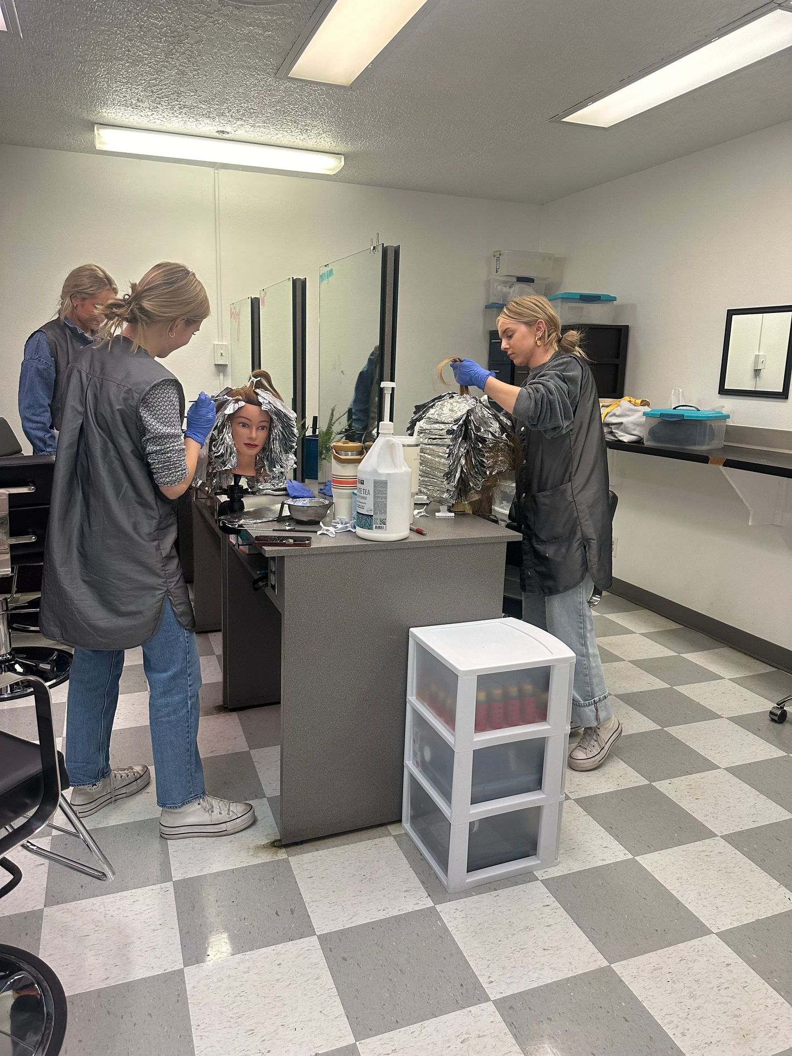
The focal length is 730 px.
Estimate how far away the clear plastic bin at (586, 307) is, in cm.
421.9
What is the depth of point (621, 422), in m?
3.752
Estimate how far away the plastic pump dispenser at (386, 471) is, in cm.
178.1
